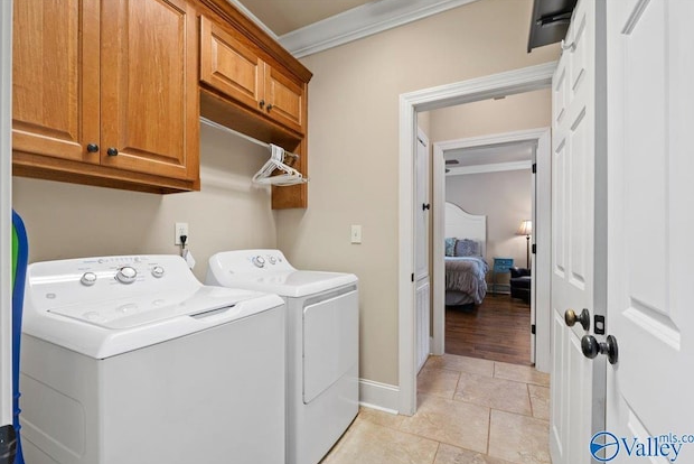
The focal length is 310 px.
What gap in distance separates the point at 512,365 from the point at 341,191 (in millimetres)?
2246

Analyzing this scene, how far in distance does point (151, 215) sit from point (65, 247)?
0.40 m

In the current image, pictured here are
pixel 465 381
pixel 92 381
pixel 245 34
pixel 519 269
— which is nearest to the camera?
pixel 92 381

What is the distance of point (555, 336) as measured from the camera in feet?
4.97

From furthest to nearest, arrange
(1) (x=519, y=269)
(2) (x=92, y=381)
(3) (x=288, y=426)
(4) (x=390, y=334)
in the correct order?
1. (1) (x=519, y=269)
2. (4) (x=390, y=334)
3. (3) (x=288, y=426)
4. (2) (x=92, y=381)

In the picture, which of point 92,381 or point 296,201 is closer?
point 92,381

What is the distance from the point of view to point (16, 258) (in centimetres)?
86

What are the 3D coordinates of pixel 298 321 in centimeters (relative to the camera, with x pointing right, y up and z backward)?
(-23, -42, -148)

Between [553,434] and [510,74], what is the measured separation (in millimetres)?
1917

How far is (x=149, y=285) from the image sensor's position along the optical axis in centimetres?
138

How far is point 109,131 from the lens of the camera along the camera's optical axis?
1.18 m

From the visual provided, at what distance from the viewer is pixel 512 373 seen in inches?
105

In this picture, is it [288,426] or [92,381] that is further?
[288,426]

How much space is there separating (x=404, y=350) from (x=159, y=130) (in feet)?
6.03

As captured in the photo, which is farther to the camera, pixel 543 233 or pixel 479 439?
pixel 543 233

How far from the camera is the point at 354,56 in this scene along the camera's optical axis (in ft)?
7.33

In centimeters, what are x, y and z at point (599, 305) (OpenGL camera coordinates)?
(74, -22, -91)

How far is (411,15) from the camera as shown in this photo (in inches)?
79.6

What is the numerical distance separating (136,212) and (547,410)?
282 cm

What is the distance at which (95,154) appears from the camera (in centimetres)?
114

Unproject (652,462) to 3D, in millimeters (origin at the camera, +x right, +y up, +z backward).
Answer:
(518, -391, -524)

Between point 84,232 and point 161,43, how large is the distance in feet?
2.98

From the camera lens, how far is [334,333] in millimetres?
1729
